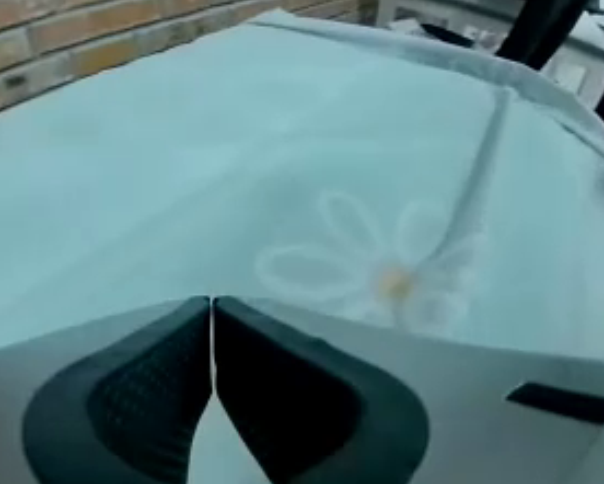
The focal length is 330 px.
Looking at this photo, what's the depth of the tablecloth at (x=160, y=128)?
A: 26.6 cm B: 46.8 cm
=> A
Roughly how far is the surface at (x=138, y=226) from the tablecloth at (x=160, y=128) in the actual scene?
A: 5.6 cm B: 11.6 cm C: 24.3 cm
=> B
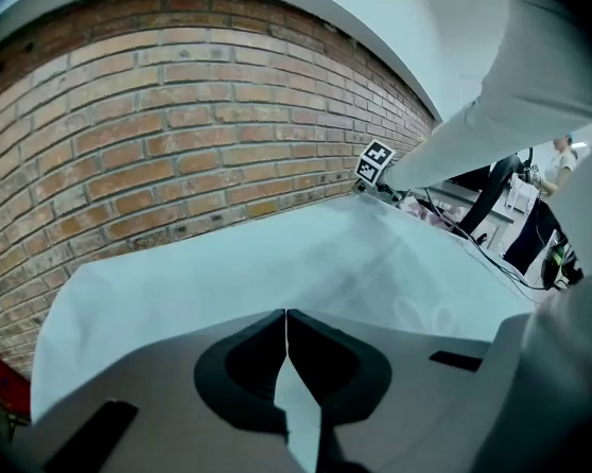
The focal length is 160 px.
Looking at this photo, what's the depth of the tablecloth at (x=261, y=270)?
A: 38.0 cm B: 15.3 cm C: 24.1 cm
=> C
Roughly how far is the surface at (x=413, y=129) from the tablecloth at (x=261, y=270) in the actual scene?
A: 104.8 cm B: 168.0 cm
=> B
